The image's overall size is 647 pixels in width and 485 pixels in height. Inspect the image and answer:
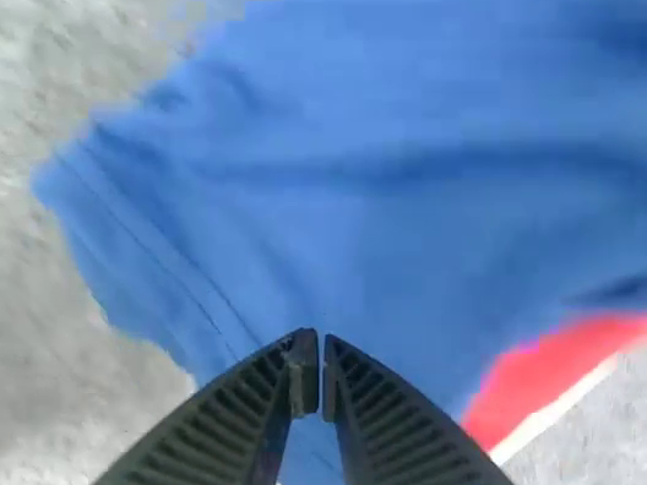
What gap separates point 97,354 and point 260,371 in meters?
0.143

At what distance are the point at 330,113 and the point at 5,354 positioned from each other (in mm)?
164

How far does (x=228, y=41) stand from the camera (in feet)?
0.640

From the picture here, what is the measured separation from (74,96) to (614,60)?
0.192 metres

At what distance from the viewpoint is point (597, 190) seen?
203mm

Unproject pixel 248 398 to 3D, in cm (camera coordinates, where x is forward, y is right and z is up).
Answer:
(10.7, -1.4, -3.0)

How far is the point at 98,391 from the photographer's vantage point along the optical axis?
0.240 metres

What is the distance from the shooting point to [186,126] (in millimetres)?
203

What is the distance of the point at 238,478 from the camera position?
3.42 inches

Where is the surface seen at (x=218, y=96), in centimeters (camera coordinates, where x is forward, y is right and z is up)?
(20.1, -3.7, 5.2)

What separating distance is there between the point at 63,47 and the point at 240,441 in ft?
0.522

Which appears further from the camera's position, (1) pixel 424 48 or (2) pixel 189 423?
(1) pixel 424 48

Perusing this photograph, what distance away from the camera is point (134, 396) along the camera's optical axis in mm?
241

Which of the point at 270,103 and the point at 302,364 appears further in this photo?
the point at 270,103

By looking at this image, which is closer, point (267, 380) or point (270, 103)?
point (267, 380)

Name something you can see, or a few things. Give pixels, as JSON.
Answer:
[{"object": "red shirt", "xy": [558, 372]}, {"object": "blue shirt", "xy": [417, 183]}]

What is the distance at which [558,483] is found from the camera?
0.896 ft

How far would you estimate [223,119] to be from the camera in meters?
0.203
